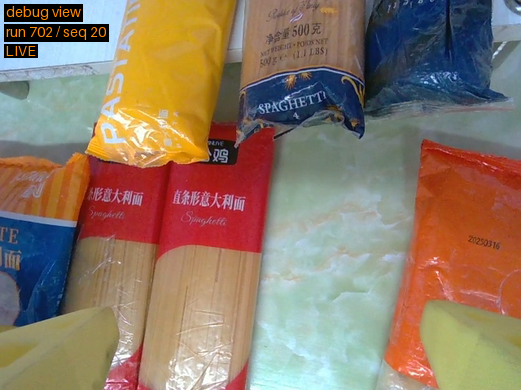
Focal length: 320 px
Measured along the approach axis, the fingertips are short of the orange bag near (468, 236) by 94 millimeters.
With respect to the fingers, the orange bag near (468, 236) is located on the right.
